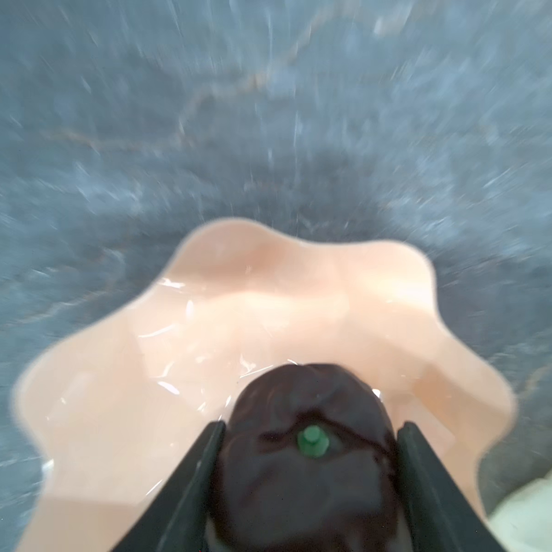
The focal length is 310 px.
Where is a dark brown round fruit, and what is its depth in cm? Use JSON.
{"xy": [307, 477], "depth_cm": 6.8}
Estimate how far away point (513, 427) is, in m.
0.255
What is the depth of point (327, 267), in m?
0.170
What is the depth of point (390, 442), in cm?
8.2
